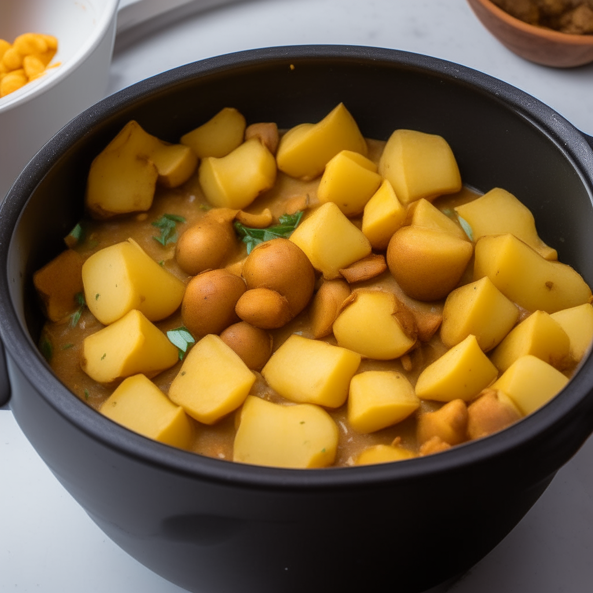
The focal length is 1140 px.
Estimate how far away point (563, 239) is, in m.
0.463
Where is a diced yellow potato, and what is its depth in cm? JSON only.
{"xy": [285, 436], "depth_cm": 39.3}
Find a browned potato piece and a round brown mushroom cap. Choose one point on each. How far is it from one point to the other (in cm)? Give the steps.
Browned potato piece: pixel (427, 262), depth ~ 43.4 cm
Round brown mushroom cap: pixel (281, 272), depth ~ 42.9 cm
Offset in the image plane ~ 5.6 cm
Depth offset = 43.4 - 42.9 = 0.5 cm
Total distance = sqrt(offset in the image plane**2 + depth offset**2) = sqrt(5.6**2 + 0.5**2) = 5.6 cm
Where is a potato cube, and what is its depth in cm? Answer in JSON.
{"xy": [528, 275], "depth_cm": 44.1}
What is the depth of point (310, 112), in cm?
51.4
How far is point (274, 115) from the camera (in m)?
0.514
